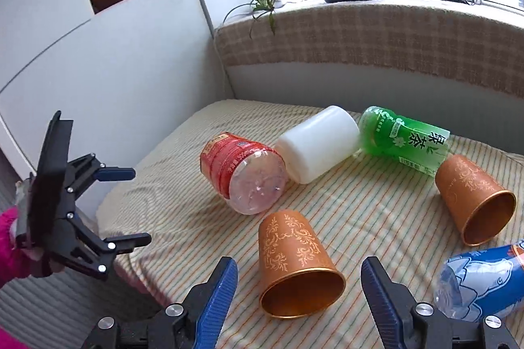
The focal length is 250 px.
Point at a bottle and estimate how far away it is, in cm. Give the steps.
Position in the image: (242, 169)
Edge pixels: (218, 193), (268, 147)
Size in the image = √((268 - 218)² + (193 - 147)²) = 68 px
Physical size ≈ 7.5 cm
Distance = focal length × physical size / size in the image = 250 × 7.5 / 68 = 27.6 cm
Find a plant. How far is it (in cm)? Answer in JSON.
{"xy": [262, 3], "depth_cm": 43.1}
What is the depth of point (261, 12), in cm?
43.4
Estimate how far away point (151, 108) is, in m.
0.545
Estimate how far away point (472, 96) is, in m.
0.349
